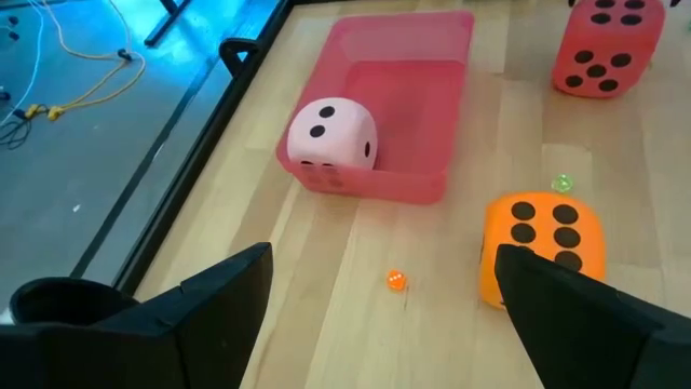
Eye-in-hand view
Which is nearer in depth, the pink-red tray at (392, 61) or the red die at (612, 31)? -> The red die is in front.
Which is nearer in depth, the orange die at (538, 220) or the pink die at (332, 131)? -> The orange die is in front.
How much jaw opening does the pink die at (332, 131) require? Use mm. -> Close to 94 mm.
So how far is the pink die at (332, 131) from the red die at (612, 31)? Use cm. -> approx 28.0 cm
